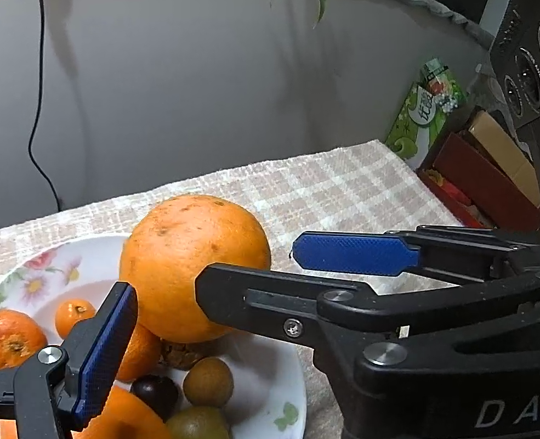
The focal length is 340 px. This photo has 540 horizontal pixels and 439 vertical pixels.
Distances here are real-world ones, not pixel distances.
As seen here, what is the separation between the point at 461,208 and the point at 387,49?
0.39 m

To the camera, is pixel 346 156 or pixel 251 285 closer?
pixel 251 285

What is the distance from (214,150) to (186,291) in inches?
16.57

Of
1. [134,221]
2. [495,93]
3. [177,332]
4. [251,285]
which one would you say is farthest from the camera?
[495,93]

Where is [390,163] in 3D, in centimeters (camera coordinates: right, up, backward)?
(14.3, 6.3, -37.7)

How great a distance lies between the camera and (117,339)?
0.09m

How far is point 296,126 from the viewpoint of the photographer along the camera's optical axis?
58.9cm

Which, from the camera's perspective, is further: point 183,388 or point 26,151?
point 26,151

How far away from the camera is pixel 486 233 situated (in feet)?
0.39

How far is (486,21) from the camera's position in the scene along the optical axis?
1.28 meters

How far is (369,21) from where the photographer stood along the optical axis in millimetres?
492

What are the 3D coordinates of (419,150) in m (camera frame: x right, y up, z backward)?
(0.362, 0.159, -0.743)

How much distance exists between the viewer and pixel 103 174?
0.42 metres

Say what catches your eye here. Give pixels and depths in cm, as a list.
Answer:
- plate (279, 362): 16.6 cm
- green packet (424, 105): 68.9 cm

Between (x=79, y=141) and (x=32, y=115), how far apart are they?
75mm

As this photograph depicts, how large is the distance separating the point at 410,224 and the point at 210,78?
0.31m

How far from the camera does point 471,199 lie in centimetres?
70.6

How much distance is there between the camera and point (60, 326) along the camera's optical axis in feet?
0.48
